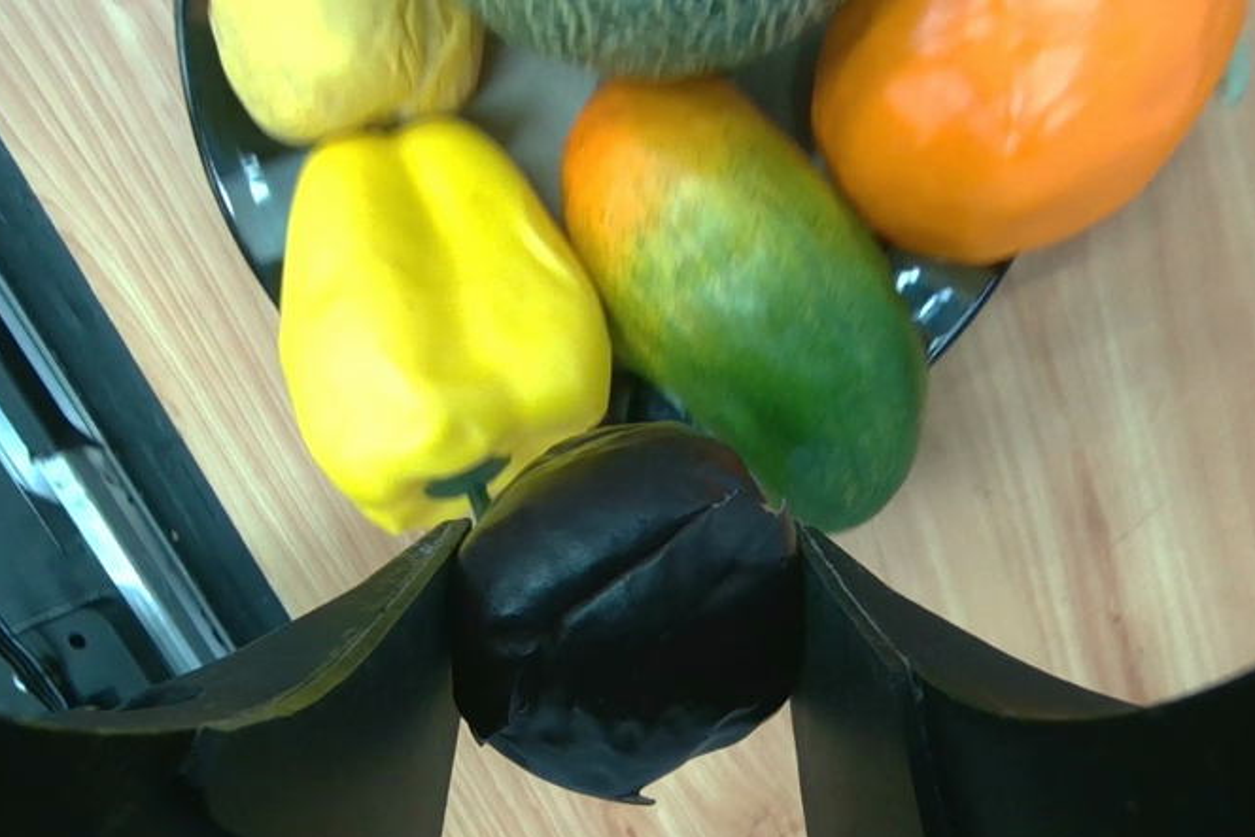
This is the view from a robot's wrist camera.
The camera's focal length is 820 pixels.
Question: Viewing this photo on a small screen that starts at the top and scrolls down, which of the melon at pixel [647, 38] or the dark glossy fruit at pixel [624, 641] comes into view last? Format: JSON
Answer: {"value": "the dark glossy fruit"}

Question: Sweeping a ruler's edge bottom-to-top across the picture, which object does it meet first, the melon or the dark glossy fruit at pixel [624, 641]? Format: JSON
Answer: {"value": "the dark glossy fruit"}

